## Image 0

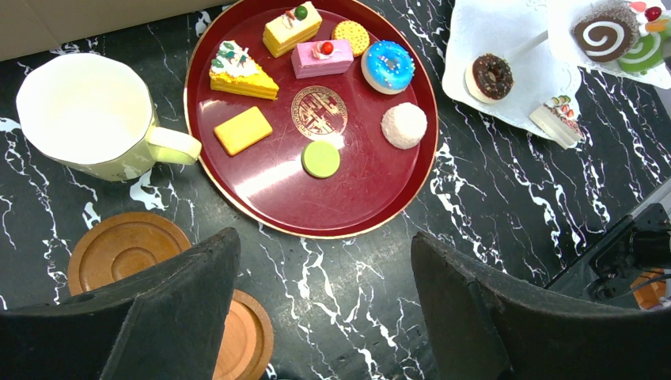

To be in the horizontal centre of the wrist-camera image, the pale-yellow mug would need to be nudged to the right.
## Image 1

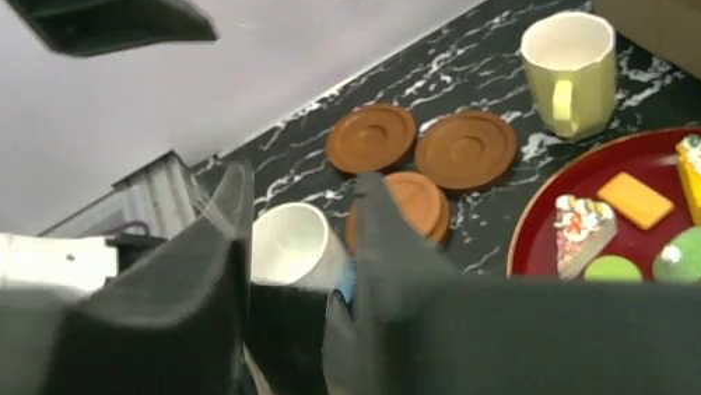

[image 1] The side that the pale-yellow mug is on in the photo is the right.
